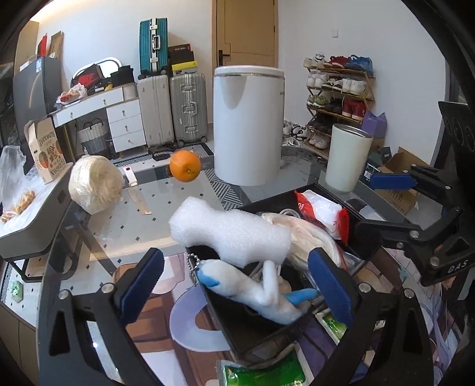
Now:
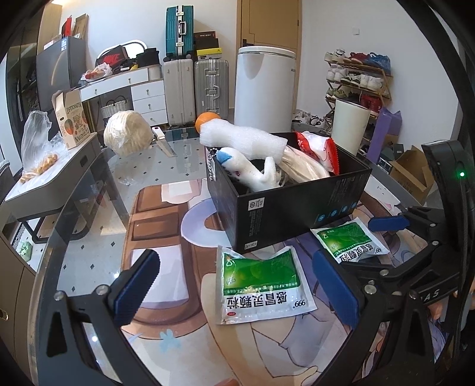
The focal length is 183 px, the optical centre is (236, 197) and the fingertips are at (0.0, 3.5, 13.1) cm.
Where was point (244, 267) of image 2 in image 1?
[247, 379]
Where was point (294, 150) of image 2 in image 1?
[294, 221]
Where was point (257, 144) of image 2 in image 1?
[251, 245]
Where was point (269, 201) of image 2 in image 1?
[272, 327]
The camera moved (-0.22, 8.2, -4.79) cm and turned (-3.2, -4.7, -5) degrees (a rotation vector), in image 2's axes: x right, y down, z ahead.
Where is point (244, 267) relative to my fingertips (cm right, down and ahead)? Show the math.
In image 1: (247, 379)
Lens distortion: too large to triangulate
Estimated depth ≈ 14.6 cm
Right of the camera ≈ 0.6 cm
Down from the camera ≈ 5.9 cm
Offset = (right, down, depth) − fingertips = (0.6, 5.9, 14.6) − (0.0, 3.5, 13.1) = (0.6, 2.4, 1.5) cm
Between the fingers? no
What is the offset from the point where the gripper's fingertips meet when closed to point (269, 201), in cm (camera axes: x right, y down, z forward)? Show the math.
In image 1: (272, 327)
Lens distortion: too large to triangulate
Estimated depth ≈ 13.9 cm
Right of the camera = (x − centre x) × depth / focal length = (269 − 236) × 13.9 / 183 = 2.5 cm
Down from the camera = (y − centre y) × depth / focal length = (201 − 197) × 13.9 / 183 = 0.3 cm
Offset = (right, down, depth) − fingertips = (2.5, 0.3, 13.9) − (0.0, 3.5, 13.1) = (2.5, -3.2, 0.8) cm
Between the fingers? no
